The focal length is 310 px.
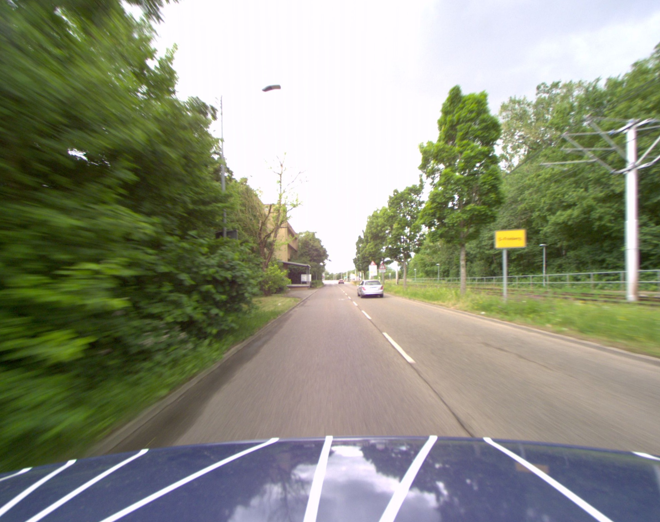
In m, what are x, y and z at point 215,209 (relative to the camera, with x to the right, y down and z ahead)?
(-3.22, -1.42, 8.80)

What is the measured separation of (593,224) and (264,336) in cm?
2534

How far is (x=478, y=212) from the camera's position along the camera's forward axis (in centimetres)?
1434

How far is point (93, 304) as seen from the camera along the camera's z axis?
2.75 metres

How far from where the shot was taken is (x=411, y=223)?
27.6m

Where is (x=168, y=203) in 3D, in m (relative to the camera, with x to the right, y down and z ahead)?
(-3.57, -1.24, 6.89)

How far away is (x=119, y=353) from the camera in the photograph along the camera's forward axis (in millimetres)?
4230

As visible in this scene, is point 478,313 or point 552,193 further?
point 552,193

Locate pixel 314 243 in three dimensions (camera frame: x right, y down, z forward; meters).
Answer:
(-3.37, -3.61, 67.21)

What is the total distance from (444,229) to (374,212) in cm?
1552

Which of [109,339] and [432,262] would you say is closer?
[109,339]

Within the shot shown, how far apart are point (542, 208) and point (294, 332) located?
2453 centimetres

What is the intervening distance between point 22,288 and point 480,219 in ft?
50.9

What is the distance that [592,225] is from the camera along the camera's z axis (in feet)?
73.5

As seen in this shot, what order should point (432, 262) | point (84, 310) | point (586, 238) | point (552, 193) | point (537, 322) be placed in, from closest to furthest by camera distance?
point (84, 310) < point (537, 322) < point (552, 193) < point (586, 238) < point (432, 262)

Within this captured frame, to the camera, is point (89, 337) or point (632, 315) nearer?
point (89, 337)

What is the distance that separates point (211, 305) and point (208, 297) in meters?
1.75

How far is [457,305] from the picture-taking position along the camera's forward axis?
14.1 meters

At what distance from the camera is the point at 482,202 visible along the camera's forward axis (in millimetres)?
15679

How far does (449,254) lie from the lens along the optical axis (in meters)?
51.6

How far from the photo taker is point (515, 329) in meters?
8.40

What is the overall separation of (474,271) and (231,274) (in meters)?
45.8

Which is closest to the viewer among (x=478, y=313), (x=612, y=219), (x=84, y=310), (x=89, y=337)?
(x=84, y=310)
